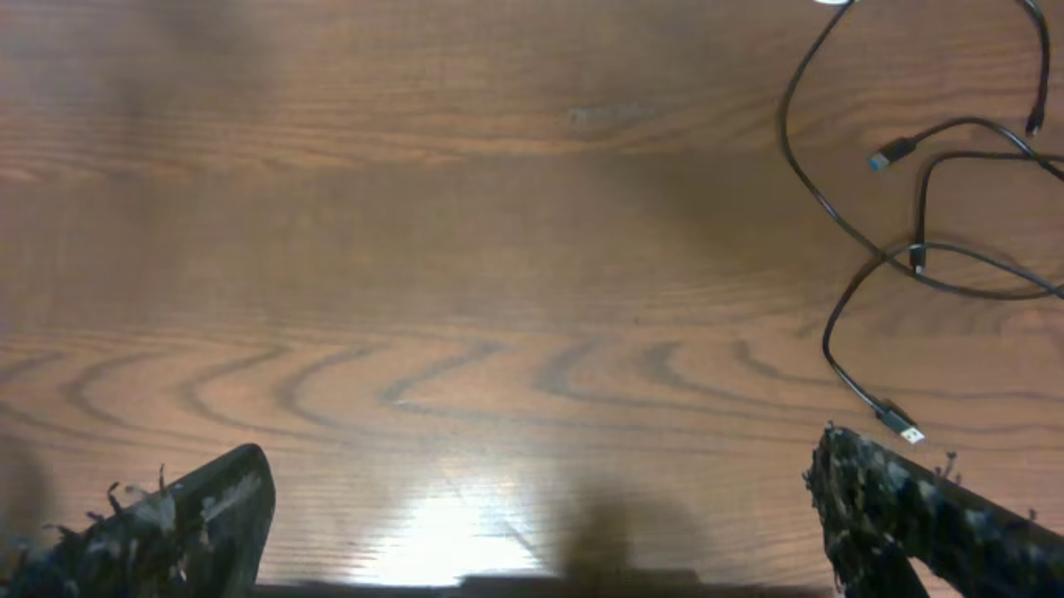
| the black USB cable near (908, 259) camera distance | 47.2 centimetres |
